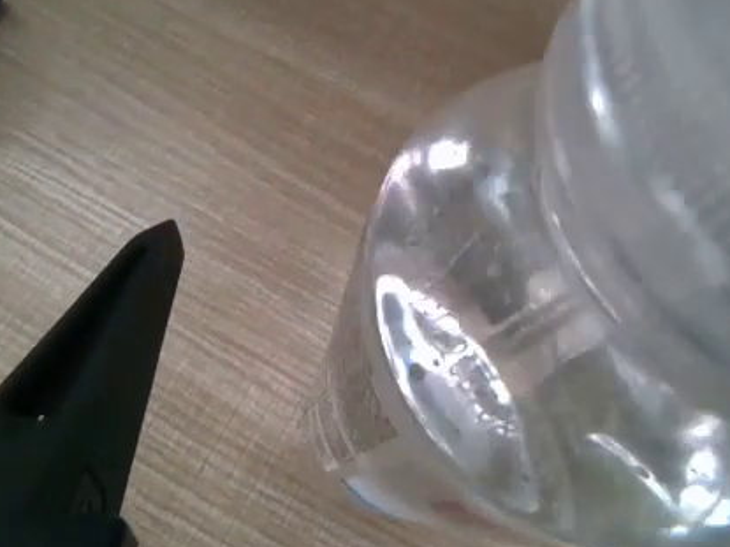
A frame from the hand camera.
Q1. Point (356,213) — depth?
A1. ~23.3 cm.

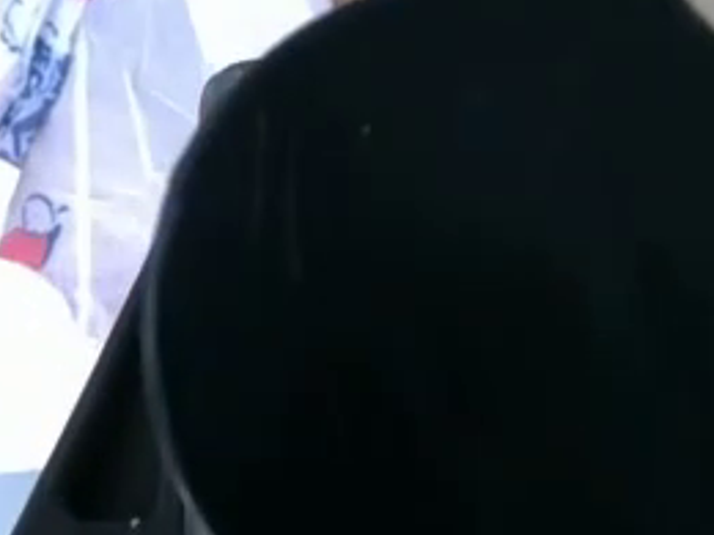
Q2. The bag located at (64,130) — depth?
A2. ~44.8 cm.

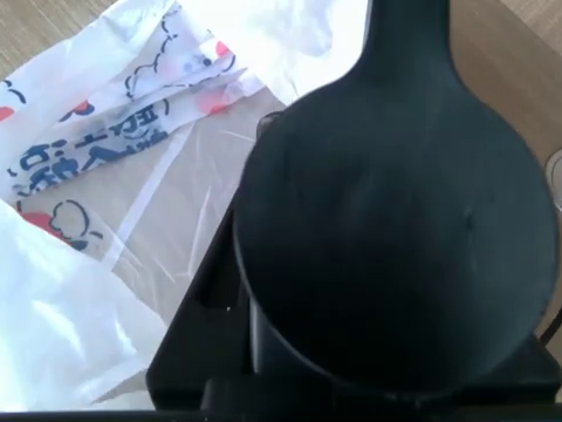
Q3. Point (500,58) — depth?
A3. ~29.6 cm.

